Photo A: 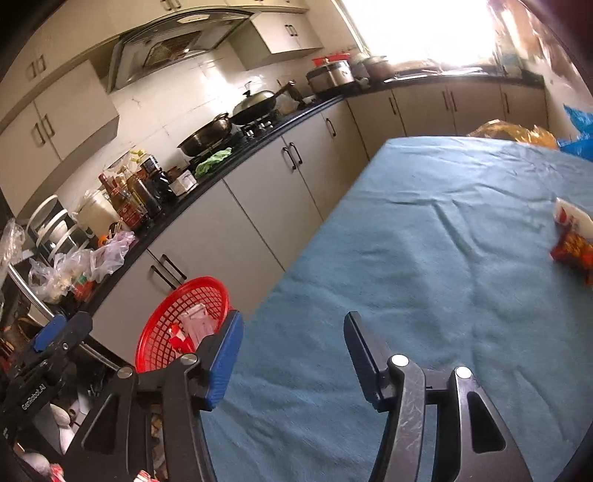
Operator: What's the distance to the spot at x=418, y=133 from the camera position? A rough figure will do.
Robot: ~1184mm
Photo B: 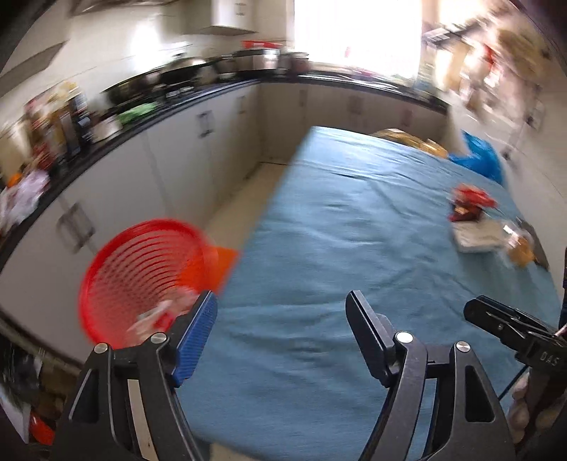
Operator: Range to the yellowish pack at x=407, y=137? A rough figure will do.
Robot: ~873mm
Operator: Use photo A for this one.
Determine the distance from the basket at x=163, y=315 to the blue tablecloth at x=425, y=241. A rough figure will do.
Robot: ~433mm
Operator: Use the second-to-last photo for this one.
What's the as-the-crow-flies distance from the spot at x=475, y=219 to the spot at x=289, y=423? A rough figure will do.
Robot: ~290mm
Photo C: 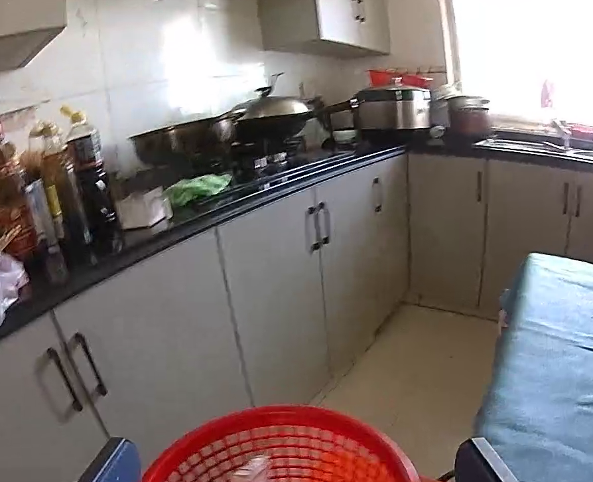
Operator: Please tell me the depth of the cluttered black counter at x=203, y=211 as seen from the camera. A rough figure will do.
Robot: ~829mm
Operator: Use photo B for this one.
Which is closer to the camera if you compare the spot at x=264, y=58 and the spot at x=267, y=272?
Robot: The spot at x=267, y=272
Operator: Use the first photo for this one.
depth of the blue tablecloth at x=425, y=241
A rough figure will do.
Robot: ~220mm
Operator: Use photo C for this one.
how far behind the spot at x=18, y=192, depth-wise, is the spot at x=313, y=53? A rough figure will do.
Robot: ~1327mm
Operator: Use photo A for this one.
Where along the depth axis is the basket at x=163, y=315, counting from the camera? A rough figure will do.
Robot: ~364mm
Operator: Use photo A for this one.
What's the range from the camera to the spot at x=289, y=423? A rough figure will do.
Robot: ~147mm
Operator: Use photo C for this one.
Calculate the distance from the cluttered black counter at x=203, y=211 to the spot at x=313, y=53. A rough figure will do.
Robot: ~1481mm
